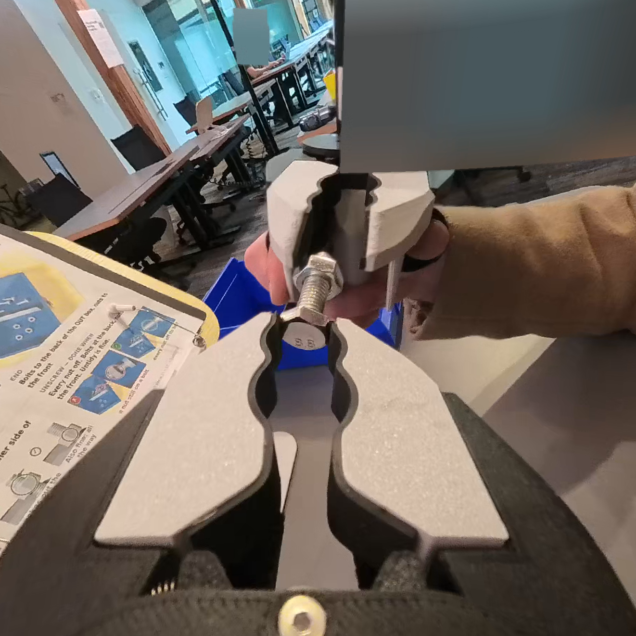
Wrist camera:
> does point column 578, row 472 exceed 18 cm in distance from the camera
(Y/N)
Y
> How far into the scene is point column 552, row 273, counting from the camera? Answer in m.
0.326 m
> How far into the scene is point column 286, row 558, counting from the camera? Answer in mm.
349 mm
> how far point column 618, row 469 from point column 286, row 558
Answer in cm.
29.7 cm
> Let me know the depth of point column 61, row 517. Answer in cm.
6.1 cm
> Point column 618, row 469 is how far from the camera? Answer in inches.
12.4 in
